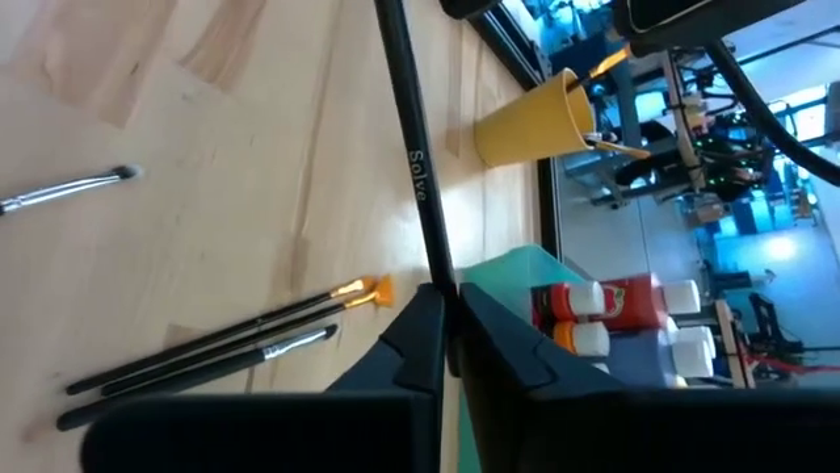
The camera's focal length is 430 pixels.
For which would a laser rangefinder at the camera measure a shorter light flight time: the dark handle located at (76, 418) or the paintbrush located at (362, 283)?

The dark handle

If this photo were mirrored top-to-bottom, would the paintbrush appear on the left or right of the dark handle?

Right

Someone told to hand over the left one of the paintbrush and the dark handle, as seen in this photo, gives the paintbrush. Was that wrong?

Yes

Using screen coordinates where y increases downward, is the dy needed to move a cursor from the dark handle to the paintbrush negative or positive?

Negative

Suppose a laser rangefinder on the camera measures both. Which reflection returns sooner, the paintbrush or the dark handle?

The dark handle

